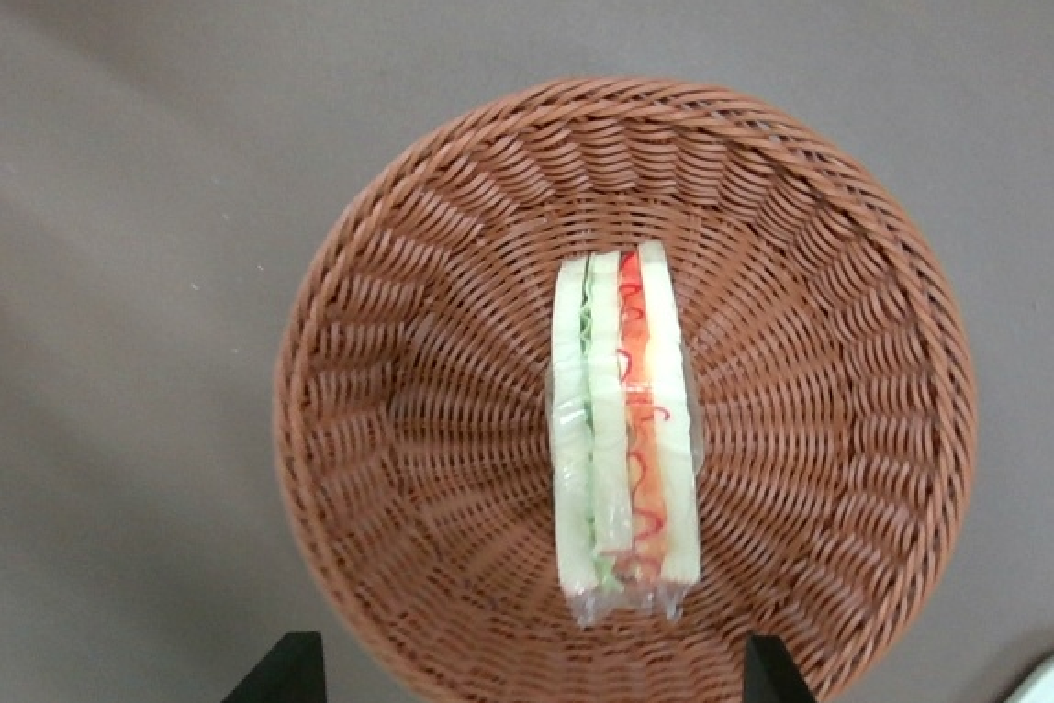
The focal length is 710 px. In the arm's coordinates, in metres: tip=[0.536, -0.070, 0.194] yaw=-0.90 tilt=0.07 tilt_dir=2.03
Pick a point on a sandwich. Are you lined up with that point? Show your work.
Sandwich: pixel (625, 437)
Where the gripper would land: (568, 545)
Offset right in the picture ~ 0.019 m
Offset up in the picture ~ 0.033 m
Picture right, in the arm's axes = (cos(yaw), sin(yaw)) = (cos(-0.90), sin(-0.90)) = (0.622, -0.783)
Picture up, in the arm's axes = (-sin(yaw), cos(yaw)) = (0.783, 0.622)
Move = offset right * picture right + offset up * picture up = 0.019 * (0.622, -0.783) + 0.033 * (0.783, 0.622) = (0.038, 0.006) m
Target = tip + move = (0.536, -0.070) + (0.038, 0.006) = (0.574, -0.064) m
Length of the move = sqrt(0.038**2 + 0.006**2) = 0.038 m
Lined up (within 0.02 m)? 0.038 >= 0.02, so no
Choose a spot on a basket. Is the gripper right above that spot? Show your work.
Basket: pixel (425, 424)
Where the gripper would land: (568, 545)
Offset right in the picture ~ -0.079 m
Offset up in the picture ~ 0.022 m
Picture right, in the arm's axes = (cos(yaw), sin(yaw)) = (cos(-0.90), sin(-0.90)) = (0.622, -0.783)
Picture up, in the arm's axes = (-sin(yaw), cos(yaw)) = (0.783, 0.622)
Move = offset right * picture right + offset up * picture up = -0.079 * (0.622, -0.783) + 0.022 * (0.783, 0.622) = (-0.032, 0.076) m
Target = tip + move = (0.536, -0.070) + (-0.032, 0.076) = (0.504, 0.006) m
Length of the move = sqrt((-0.032)**2 + 0.076**2) = 0.082 m
Lined up (within 0.02 m)? 0.082 >= 0.02, so no
